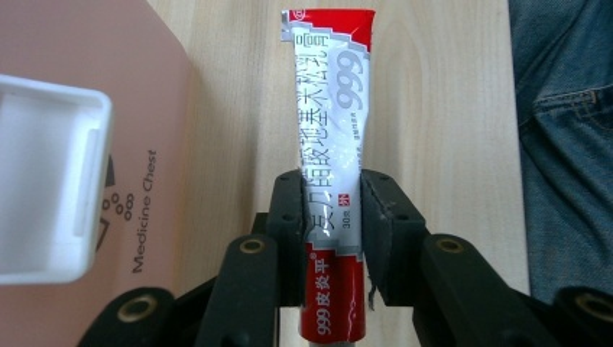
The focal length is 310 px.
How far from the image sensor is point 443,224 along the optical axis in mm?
160

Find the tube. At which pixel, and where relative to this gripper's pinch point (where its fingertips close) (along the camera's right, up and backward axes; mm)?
[333, 165], offset (-2, 10, 25)

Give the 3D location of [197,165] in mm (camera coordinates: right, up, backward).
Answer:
(-63, 5, -181)

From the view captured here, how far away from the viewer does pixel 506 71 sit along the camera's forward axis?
0.563 feet

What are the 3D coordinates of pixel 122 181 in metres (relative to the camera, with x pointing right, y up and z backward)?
(-0.076, -0.003, -0.129)

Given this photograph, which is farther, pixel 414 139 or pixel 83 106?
pixel 414 139

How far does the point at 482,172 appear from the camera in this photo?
16.3cm

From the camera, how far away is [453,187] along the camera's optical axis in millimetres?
163

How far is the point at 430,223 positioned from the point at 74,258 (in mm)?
147

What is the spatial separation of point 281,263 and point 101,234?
83 millimetres

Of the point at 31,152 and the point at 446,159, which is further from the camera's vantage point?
the point at 446,159

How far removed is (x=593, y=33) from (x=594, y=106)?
62mm

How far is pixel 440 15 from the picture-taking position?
7.18 inches

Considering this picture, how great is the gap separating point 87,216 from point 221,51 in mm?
148

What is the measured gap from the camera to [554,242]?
0.199m

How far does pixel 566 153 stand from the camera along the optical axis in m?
0.206

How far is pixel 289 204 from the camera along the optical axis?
0.082 metres

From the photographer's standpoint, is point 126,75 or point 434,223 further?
point 434,223
